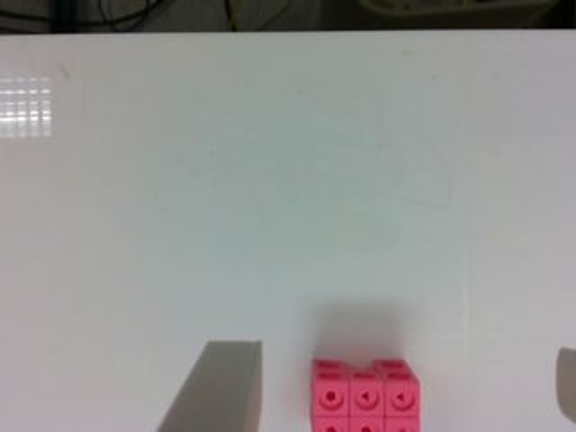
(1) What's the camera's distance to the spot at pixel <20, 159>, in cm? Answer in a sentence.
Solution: In this image, the depth of the spot at pixel <20, 159> is roughly 34.1 centimeters.
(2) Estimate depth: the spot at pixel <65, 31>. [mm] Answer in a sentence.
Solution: From the viewpoint of this photo, the spot at pixel <65, 31> is 1248 millimeters away.
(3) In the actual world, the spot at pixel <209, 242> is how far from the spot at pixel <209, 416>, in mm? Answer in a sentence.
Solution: The spot at pixel <209, 242> and the spot at pixel <209, 416> sit about 245 millimeters from each other.
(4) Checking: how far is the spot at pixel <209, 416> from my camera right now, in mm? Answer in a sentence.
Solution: The z-distance from the camera to the spot at pixel <209, 416> is 100 millimeters.
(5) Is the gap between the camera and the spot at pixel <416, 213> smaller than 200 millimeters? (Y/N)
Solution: N
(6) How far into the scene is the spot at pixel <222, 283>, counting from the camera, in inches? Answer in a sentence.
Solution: The range from the camera to the spot at pixel <222, 283> is 13.5 inches.
